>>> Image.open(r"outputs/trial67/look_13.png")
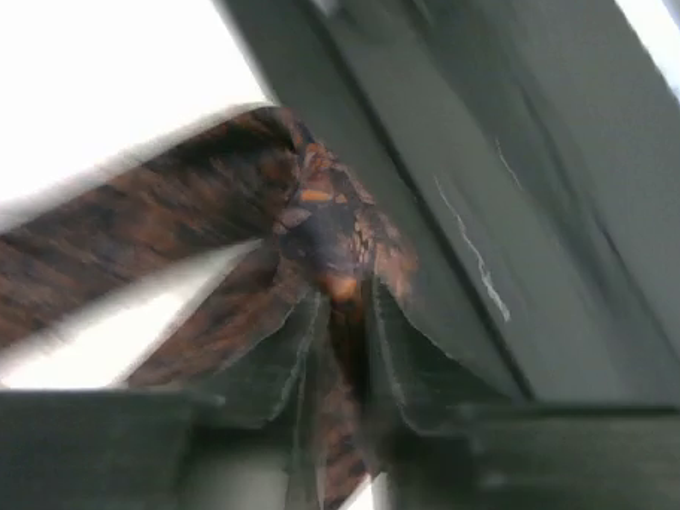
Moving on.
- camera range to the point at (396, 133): 0.265m
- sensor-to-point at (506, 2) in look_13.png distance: 0.255m
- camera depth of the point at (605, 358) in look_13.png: 0.250m
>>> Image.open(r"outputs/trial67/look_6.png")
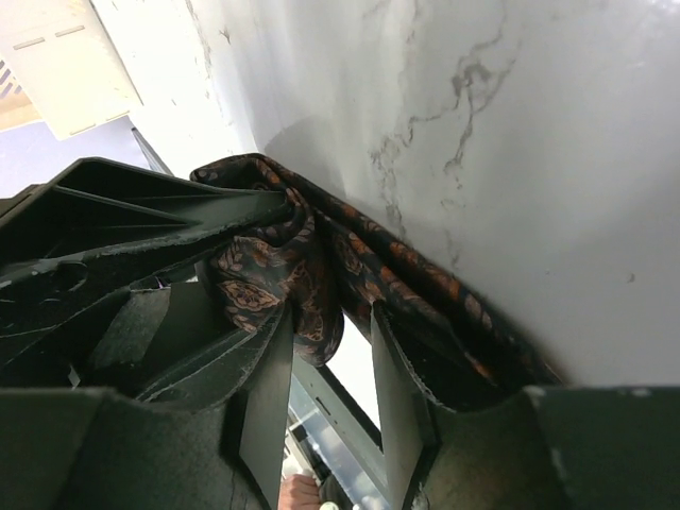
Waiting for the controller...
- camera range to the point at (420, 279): 0.116m
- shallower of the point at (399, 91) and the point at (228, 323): the point at (399, 91)
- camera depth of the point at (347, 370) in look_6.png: 0.266m
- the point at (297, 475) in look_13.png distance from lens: 0.108m
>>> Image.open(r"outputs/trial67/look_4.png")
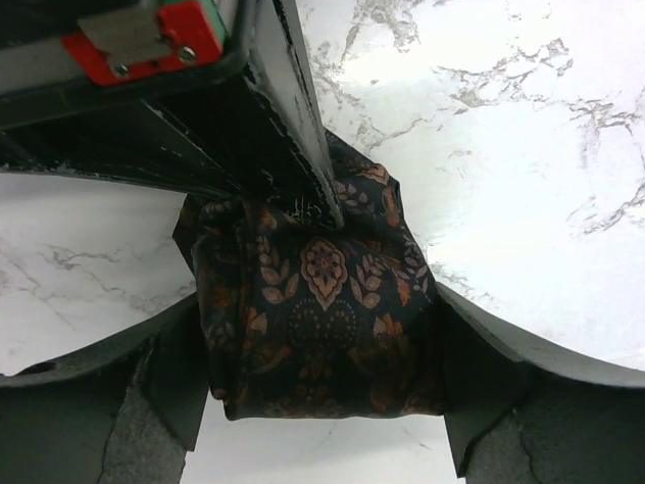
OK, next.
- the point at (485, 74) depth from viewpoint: 0.137m
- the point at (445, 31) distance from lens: 0.133m
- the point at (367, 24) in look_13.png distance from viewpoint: 0.264m
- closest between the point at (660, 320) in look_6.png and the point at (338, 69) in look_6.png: the point at (660, 320) in look_6.png
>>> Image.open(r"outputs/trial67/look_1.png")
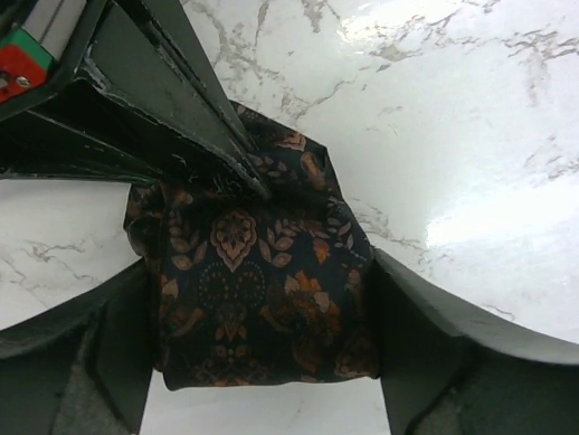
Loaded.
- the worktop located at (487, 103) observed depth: 0.147m
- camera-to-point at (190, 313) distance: 0.116m
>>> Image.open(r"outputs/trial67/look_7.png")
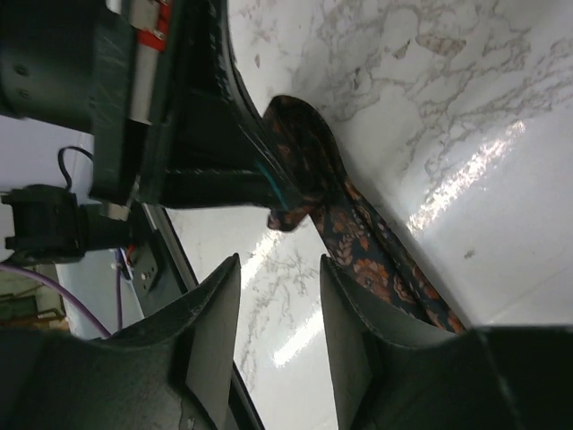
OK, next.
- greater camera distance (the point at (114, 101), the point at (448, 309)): the point at (448, 309)
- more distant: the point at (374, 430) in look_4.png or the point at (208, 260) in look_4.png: the point at (374, 430) in look_4.png
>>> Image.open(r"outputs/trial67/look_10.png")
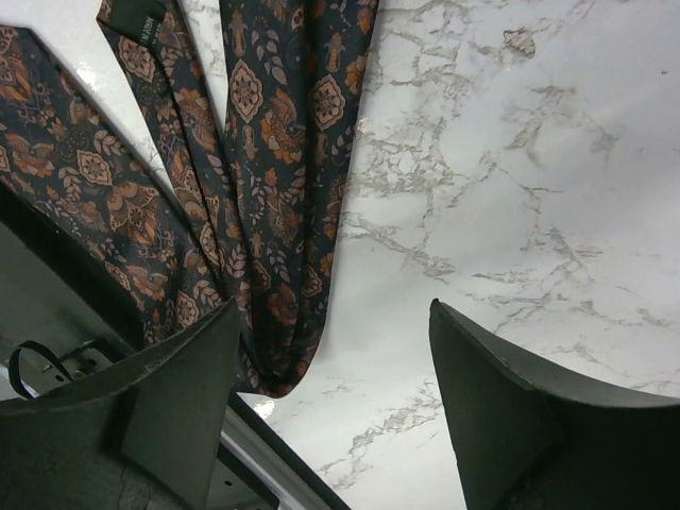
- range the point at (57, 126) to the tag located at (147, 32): 0.068m
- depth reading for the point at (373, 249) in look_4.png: 0.122m
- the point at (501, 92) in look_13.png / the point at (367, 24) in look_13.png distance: 0.069m
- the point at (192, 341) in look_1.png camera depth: 0.117m
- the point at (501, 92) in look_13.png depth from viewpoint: 0.256m
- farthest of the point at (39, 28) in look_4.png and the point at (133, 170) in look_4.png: the point at (133, 170) in look_4.png
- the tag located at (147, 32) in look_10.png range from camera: 0.161m
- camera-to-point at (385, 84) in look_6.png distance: 0.089m
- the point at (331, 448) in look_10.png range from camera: 0.290m
